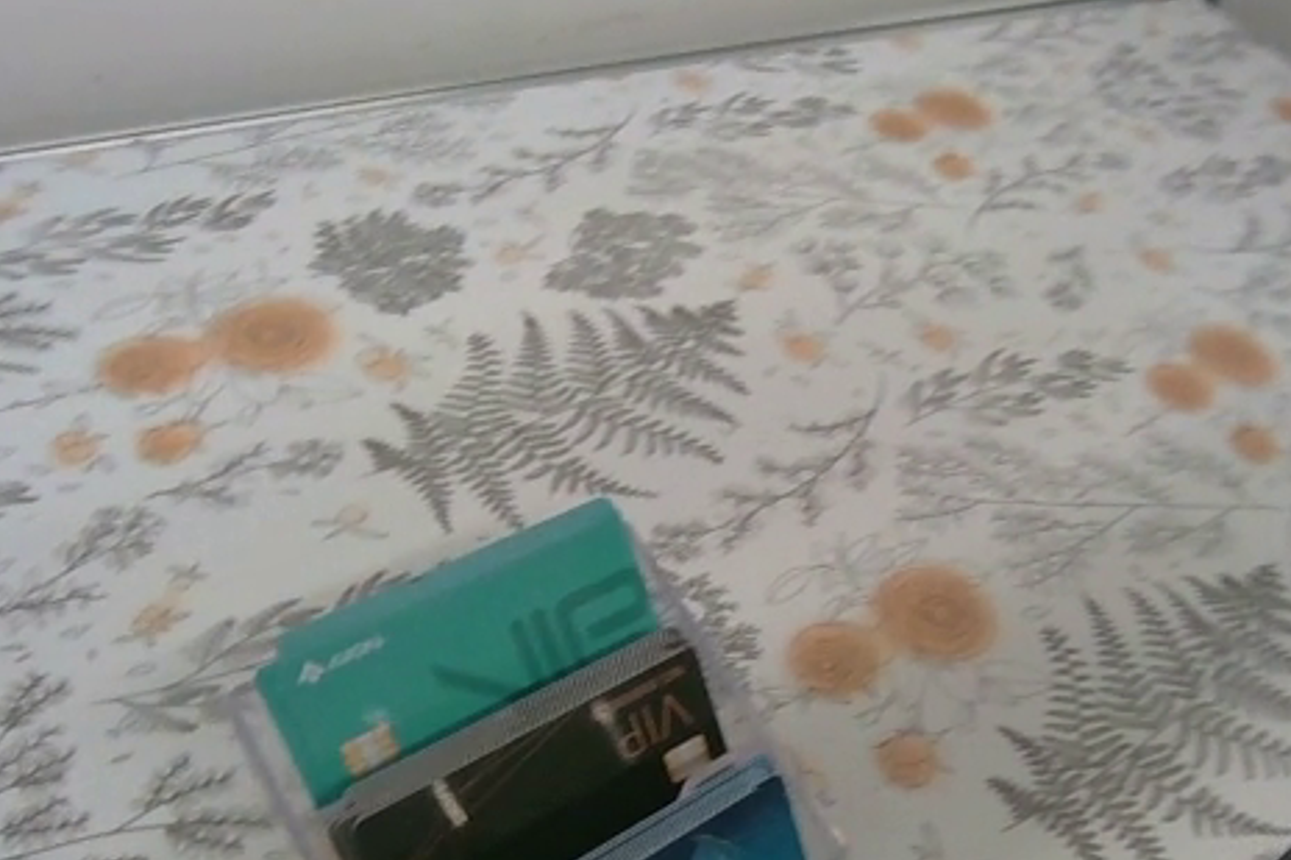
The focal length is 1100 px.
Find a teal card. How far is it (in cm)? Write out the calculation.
Position in the image: (396, 669)
Opposite edges: (281, 732), (632, 545)
Size in pixels = √((632 - 281)² + (732 - 545)²) = 398 px
Actual size ≈ 9.1 cm
Distance from the camera = focal length × actual size / size in pixels = 1100 × 9.1 / 398 = 25.2 cm
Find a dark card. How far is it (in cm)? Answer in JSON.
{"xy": [563, 769], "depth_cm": 24.8}
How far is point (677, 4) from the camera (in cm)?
59.4
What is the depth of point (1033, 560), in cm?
38.4
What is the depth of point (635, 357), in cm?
41.1
